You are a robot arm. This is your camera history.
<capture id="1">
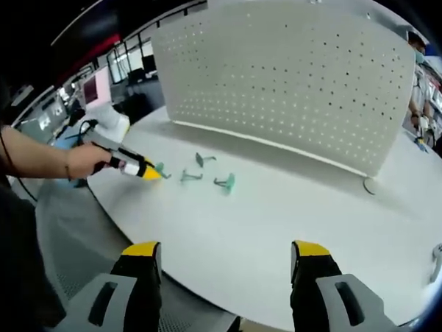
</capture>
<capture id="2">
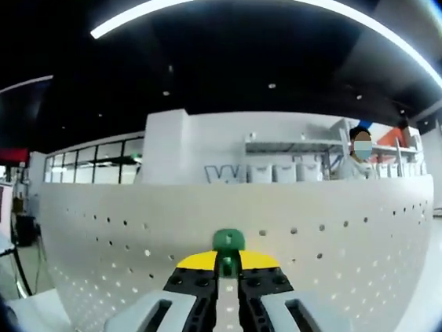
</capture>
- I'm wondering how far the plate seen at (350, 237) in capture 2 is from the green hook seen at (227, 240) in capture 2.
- 0.113 m
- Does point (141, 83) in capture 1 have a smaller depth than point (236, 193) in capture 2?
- No
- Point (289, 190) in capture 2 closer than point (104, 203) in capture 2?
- Yes
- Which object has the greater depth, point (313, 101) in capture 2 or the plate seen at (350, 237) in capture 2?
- Point (313, 101) in capture 2
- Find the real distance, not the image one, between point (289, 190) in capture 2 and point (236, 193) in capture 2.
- 0.042 m
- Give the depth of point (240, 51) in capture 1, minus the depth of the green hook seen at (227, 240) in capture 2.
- 0.161 m
